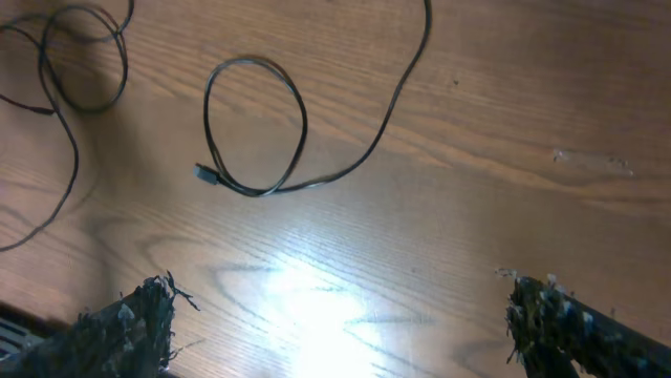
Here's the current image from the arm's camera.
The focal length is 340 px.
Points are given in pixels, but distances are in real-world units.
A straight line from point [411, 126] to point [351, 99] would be 8.0 cm long.
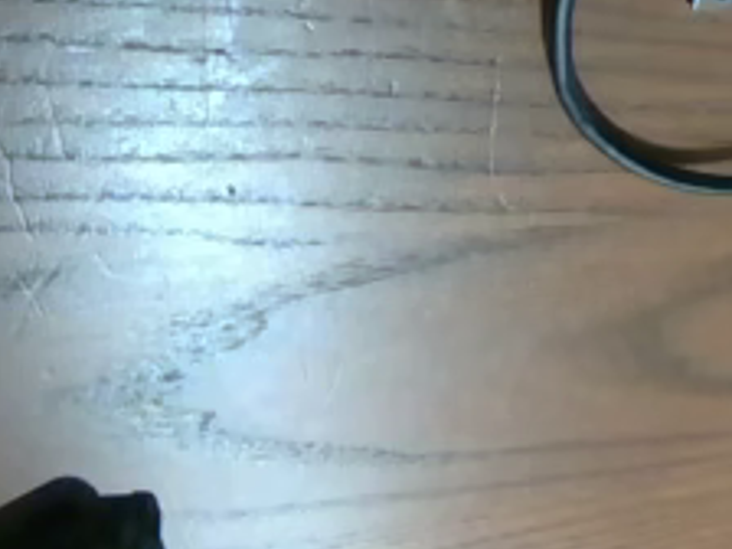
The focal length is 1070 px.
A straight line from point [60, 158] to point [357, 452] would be 10.5 cm long.
